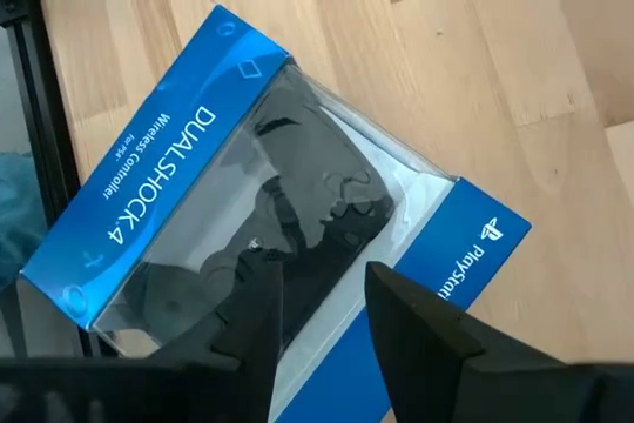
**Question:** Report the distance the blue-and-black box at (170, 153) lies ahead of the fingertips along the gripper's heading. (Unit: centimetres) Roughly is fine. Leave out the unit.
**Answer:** 9

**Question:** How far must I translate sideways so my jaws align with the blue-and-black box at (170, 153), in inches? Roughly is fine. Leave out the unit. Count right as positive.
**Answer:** -3

